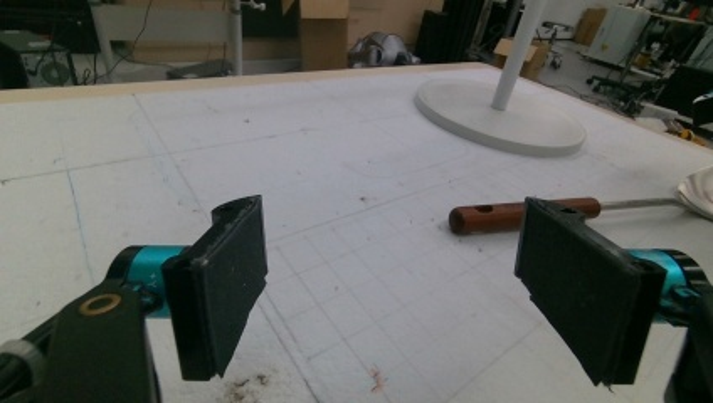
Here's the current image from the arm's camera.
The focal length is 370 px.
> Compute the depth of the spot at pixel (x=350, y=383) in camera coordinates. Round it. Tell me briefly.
The depth of the spot at pixel (x=350, y=383) is 16 centimeters.
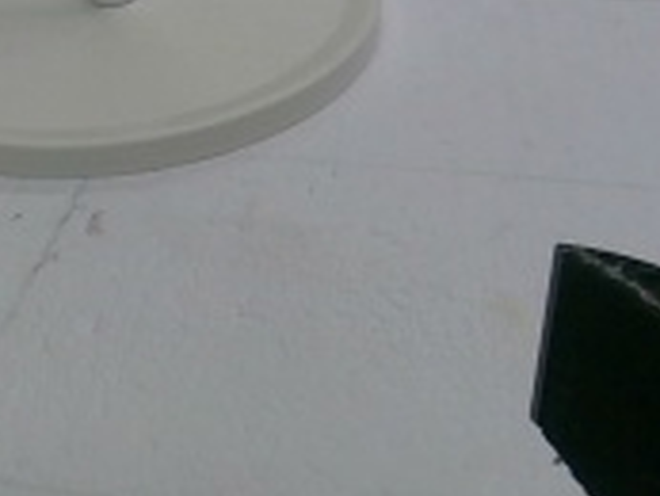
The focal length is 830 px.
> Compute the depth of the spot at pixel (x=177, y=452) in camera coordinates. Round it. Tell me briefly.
The depth of the spot at pixel (x=177, y=452) is 18 centimeters.
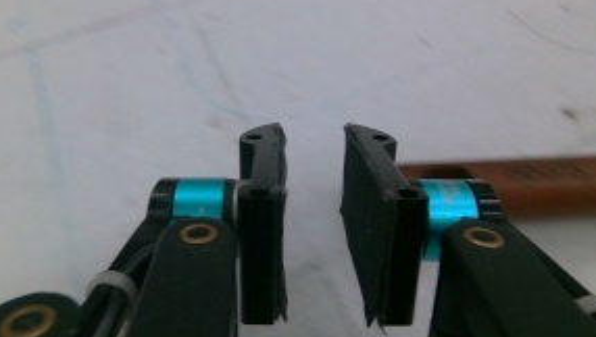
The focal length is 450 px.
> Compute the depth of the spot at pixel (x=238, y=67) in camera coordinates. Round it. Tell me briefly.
The depth of the spot at pixel (x=238, y=67) is 17 centimeters.
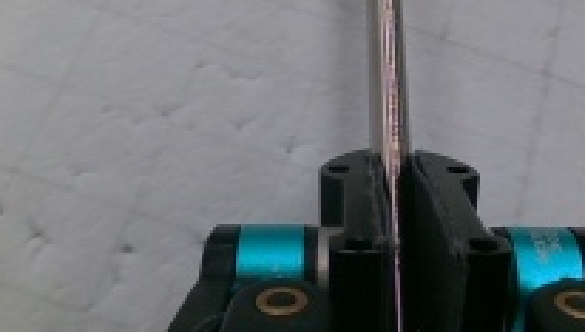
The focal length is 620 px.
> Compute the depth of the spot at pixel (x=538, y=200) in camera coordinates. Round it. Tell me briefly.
The depth of the spot at pixel (x=538, y=200) is 12 centimeters.
